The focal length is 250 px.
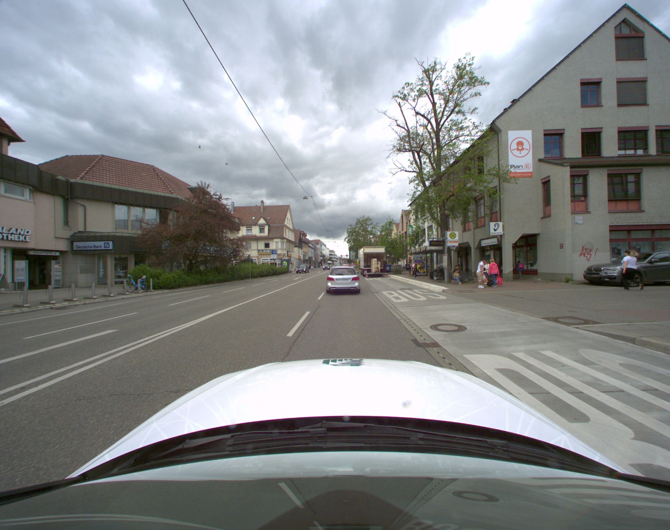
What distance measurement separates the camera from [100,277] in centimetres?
1995

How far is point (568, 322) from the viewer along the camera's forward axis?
572cm

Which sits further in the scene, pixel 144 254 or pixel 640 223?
pixel 144 254

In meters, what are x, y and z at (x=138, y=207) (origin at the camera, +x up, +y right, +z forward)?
(5.02, -18.23, 22.67)

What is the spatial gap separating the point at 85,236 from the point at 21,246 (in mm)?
3559

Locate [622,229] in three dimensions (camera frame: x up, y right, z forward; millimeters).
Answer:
(1973, 16596, 14715)

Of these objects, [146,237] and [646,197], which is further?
[146,237]

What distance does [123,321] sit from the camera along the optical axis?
7.13m

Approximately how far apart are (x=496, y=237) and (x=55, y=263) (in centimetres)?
3266

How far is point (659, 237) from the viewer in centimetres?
1462

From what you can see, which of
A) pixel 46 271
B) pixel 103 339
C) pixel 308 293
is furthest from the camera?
pixel 46 271

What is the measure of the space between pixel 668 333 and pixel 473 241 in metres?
16.9

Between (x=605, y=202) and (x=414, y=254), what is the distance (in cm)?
1363

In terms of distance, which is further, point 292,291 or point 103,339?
point 292,291

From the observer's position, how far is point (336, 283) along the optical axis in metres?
12.5

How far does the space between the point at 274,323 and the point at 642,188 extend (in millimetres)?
21669

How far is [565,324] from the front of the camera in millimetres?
5515

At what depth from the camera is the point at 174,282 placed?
1751cm

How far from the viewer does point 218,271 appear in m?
24.8

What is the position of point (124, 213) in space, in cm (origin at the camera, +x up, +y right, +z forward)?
(430, -1888, 2203)

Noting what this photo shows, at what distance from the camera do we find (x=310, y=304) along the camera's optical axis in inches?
378

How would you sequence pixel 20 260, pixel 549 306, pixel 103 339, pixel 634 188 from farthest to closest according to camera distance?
pixel 20 260 > pixel 634 188 > pixel 549 306 > pixel 103 339

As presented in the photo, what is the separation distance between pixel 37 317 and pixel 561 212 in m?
24.5
